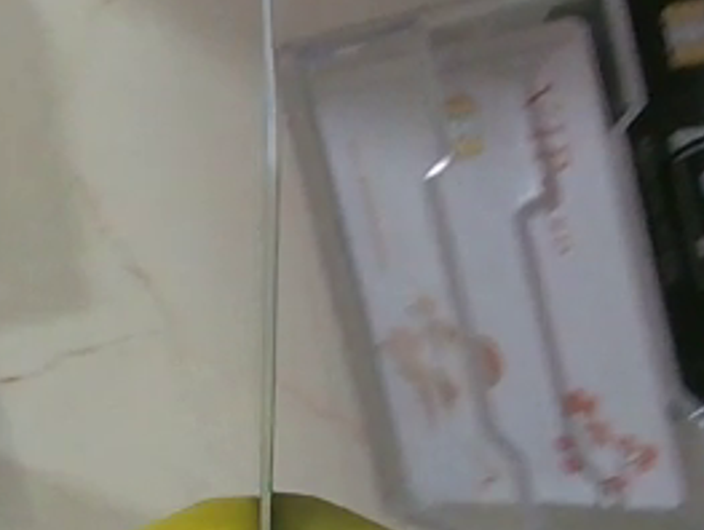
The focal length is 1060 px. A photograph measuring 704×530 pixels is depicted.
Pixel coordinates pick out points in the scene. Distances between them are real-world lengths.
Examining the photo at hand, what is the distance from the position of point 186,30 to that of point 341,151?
4.0 cm

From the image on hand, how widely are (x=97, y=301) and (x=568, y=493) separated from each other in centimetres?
10.0

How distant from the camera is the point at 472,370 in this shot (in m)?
0.210

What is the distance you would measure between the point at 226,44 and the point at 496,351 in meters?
0.082

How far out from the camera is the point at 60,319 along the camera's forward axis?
21.4 cm

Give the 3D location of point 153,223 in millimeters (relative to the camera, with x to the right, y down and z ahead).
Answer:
(-41, -9, 215)

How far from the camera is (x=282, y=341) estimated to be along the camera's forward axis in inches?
8.84

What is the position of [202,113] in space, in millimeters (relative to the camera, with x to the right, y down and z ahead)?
(-31, -31, 214)

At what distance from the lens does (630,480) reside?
200 millimetres

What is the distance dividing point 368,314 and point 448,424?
0.027 meters

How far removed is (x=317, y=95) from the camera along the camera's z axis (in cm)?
21.4

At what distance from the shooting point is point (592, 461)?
20.3 cm

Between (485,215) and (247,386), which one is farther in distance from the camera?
(247,386)

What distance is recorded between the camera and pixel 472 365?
21.0 centimetres

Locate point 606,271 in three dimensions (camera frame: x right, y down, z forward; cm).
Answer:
(4.4, 0.1, 19.0)

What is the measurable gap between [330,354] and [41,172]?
72 mm

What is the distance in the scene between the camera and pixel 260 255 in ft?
0.725

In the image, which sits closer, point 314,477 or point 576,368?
point 576,368

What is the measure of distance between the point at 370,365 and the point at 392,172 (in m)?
0.043

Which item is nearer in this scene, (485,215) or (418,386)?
(485,215)

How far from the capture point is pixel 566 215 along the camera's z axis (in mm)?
191
